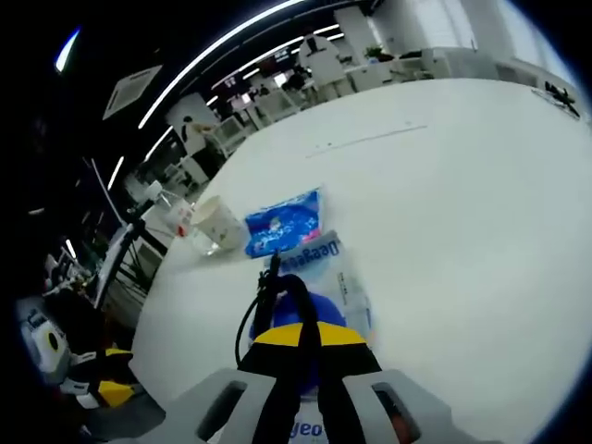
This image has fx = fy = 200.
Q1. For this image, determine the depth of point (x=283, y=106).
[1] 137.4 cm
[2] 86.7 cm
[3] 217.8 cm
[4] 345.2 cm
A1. [3] 217.8 cm

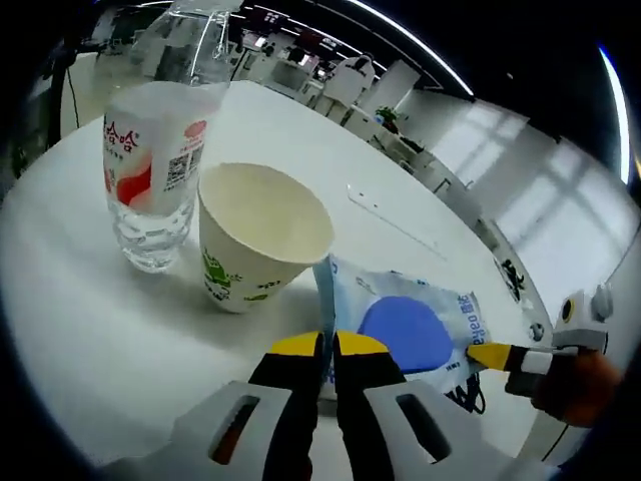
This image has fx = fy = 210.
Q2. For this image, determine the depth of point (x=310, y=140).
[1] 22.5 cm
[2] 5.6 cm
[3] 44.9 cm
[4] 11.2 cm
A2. [3] 44.9 cm

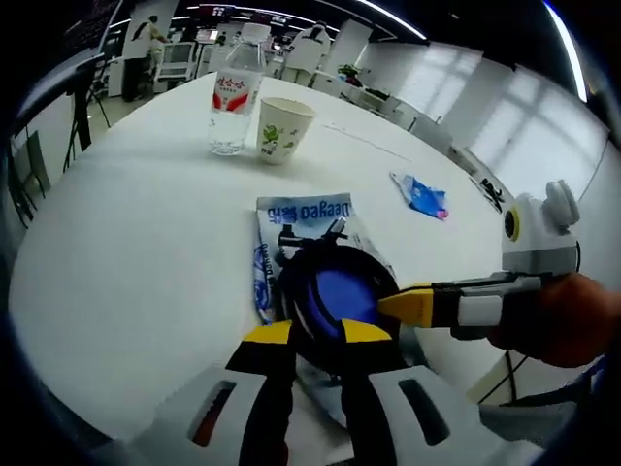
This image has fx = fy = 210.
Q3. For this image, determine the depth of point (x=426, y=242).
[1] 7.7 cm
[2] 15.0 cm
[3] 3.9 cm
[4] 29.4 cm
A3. [4] 29.4 cm

